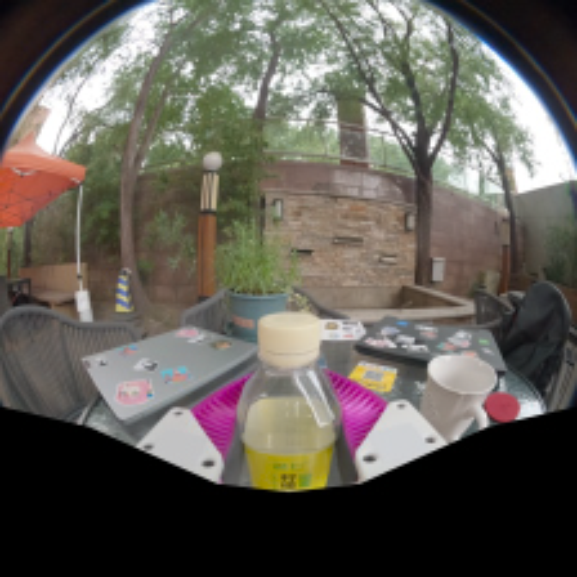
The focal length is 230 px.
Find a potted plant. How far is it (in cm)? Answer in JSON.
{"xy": [258, 274], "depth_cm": 47.7}
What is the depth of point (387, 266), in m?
3.374
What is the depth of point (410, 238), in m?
3.354
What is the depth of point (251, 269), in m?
0.476
